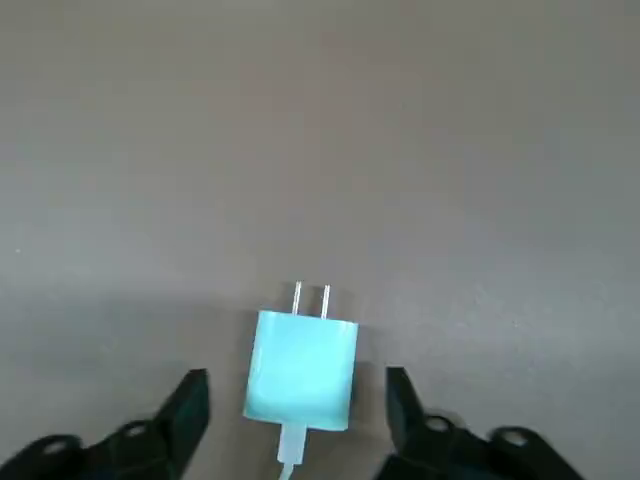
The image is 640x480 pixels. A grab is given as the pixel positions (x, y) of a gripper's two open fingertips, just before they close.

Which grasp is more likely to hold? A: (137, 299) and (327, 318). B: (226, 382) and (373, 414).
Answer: B

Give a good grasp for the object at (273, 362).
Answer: [[229, 374], [374, 395]]

